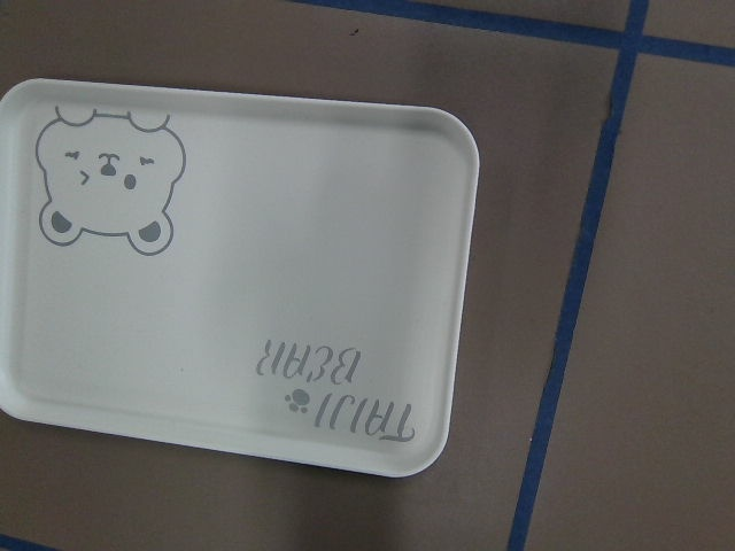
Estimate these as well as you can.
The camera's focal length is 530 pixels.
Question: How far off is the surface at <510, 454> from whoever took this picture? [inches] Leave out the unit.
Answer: 12.9

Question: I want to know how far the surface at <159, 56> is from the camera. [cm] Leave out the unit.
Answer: 33.6

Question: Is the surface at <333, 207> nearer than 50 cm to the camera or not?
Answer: Yes.

